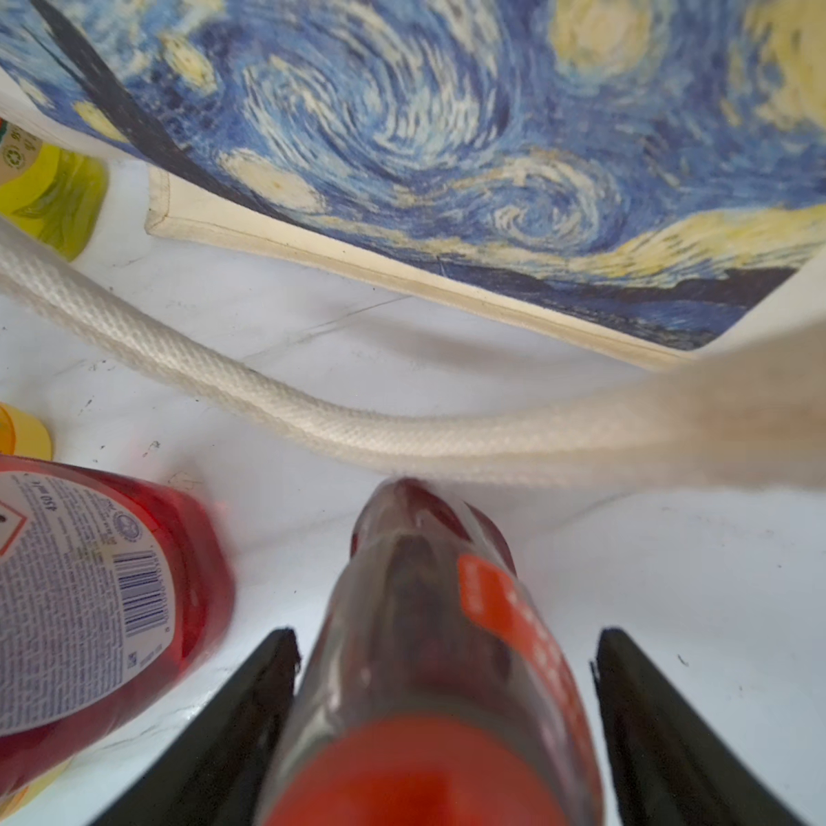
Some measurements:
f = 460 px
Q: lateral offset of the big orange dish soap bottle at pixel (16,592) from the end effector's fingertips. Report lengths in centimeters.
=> 12.0 centimeters left
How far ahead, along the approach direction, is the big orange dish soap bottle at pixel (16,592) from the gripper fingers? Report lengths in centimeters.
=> 2.8 centimeters
